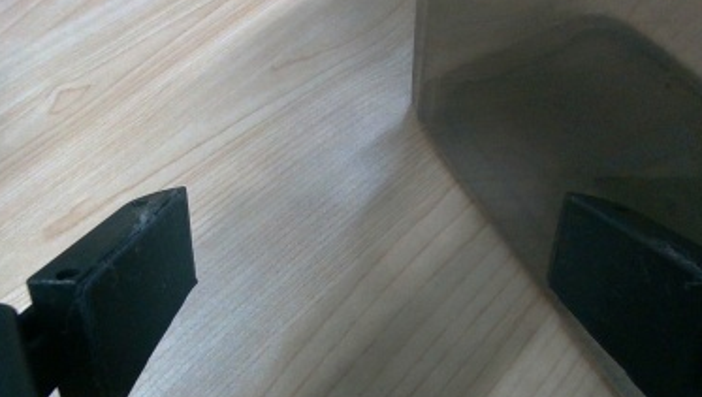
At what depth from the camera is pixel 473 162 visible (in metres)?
0.159

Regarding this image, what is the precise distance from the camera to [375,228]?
156mm

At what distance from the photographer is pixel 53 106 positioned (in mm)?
182

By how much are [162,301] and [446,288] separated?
0.319 feet

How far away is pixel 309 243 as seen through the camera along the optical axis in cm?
15.3

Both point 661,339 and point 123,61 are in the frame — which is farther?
point 123,61

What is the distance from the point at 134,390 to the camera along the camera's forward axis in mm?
131

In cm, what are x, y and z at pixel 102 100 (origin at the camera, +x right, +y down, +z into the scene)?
(-11.5, -4.5, 18.3)

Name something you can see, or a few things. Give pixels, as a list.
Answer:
- smoky wall [573, 111]

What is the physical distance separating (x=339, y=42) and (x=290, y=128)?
0.181 feet

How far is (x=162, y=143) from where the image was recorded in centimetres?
17.3

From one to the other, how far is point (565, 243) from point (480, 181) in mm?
71

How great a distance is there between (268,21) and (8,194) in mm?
140

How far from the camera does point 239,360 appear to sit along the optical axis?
0.136 m

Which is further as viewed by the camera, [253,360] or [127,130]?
[127,130]

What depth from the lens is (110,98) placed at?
0.184 metres

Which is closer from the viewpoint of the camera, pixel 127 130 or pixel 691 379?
pixel 691 379

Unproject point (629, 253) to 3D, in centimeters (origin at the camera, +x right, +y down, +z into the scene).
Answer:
(4.9, 1.0, 7.4)
